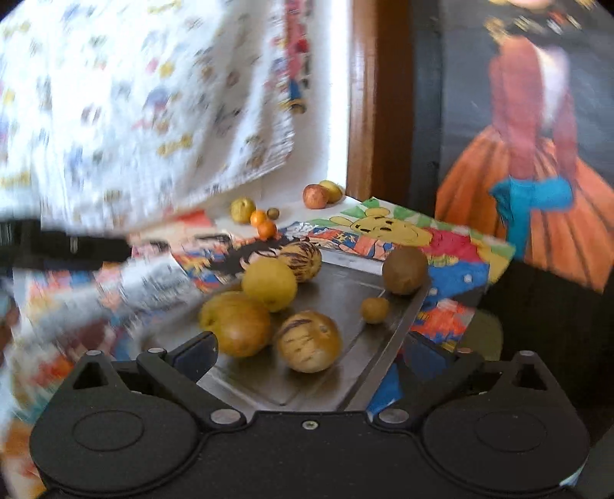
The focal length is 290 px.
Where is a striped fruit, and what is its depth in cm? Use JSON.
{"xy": [308, 341], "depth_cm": 19.9}
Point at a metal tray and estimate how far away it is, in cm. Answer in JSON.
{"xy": [388, 357], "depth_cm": 21.2}
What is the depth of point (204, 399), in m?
0.061
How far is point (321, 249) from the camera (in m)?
0.435
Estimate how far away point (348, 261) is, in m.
0.400
